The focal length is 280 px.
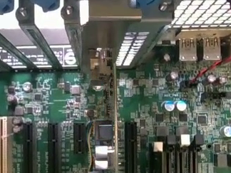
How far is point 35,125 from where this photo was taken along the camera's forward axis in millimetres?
223

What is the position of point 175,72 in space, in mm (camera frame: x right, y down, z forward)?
(45, -10, 225)

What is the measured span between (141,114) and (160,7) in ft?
0.390

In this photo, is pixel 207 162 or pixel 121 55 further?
pixel 207 162

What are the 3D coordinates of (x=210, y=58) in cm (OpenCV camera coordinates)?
(7.1, -2.0, 22.5)

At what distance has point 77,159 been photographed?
224 millimetres

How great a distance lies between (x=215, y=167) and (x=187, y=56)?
3.61 inches

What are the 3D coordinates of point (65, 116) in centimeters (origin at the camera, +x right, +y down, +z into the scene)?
(-4.1, 2.5, 22.7)

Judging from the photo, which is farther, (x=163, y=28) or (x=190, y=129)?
(x=190, y=129)

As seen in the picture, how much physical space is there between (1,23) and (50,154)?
0.415 ft

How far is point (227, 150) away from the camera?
0.760 ft

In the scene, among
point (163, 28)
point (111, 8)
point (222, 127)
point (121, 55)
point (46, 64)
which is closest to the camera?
point (111, 8)

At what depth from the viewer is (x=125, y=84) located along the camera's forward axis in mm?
234

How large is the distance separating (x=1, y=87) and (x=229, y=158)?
192 millimetres

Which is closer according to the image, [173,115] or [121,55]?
[121,55]

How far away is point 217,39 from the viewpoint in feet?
0.742

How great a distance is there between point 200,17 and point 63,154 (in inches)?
5.53

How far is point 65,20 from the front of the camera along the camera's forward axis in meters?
0.125

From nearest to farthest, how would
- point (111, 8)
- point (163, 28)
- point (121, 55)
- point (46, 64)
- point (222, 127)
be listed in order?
point (111, 8)
point (163, 28)
point (121, 55)
point (46, 64)
point (222, 127)

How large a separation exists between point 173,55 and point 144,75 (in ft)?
0.091

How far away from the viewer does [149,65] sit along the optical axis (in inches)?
9.34

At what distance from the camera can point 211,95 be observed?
231 mm

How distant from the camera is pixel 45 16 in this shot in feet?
0.412
